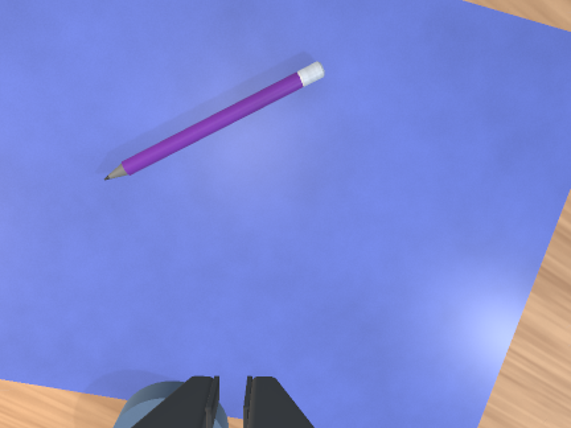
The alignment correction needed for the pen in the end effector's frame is 17mm to the left and 77mm up.
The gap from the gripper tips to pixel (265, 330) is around 143mm.
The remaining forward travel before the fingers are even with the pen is 127mm.
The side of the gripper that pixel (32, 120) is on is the left.
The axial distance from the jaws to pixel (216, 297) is 134mm.
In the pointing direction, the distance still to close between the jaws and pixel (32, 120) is 130mm.
